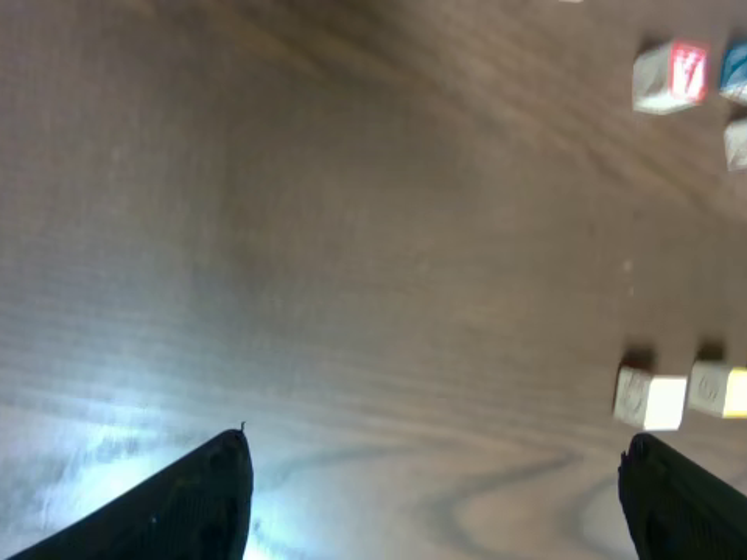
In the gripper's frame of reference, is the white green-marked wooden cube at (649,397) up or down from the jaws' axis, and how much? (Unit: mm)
down 128 millimetres

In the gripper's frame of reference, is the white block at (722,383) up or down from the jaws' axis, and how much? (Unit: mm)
down 139 millimetres

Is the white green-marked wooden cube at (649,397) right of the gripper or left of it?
right

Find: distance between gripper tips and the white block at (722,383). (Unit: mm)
about 313 millimetres

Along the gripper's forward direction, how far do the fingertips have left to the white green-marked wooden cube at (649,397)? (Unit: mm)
about 175 millimetres

